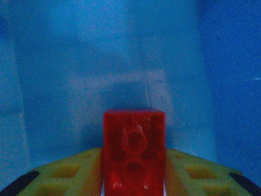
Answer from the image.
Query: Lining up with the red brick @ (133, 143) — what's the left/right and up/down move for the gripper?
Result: 0.1 centimeters right and 1.4 centimeters up
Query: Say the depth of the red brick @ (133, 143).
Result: 8.3 centimeters
